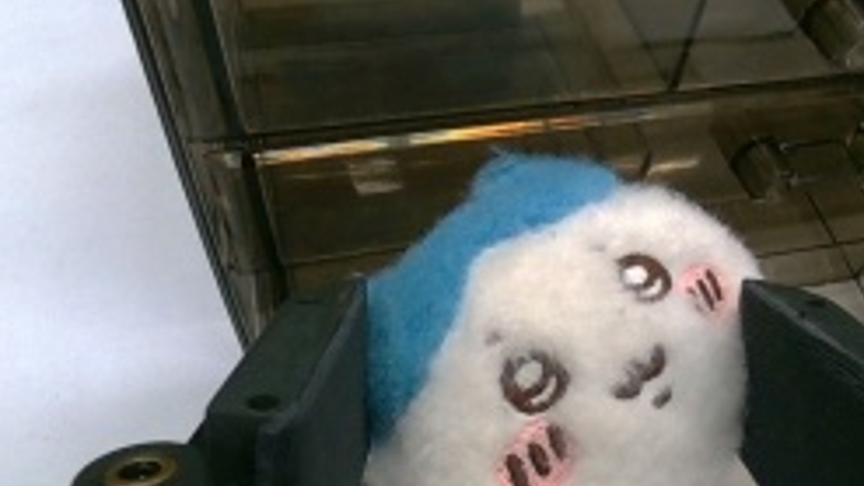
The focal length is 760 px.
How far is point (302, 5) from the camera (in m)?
0.102
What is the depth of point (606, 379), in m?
0.085
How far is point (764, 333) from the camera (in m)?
0.090
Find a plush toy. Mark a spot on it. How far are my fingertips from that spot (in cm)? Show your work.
Where the fingertips would meet: at (568, 383), depth ≈ 11.4 cm
Plush toy: at (557, 358), depth ≈ 8.4 cm
Ahead = object depth − fingertip depth = 8.4 − 11.4 = -3.0 cm
Right of the fingertips ≈ -0.4 cm
Down from the fingertips ≈ -0.5 cm
Total distance = √(ahead² + right² + down²) = √((-3.0)² + (-0.4)² + (-0.5)²) = 3.1 cm
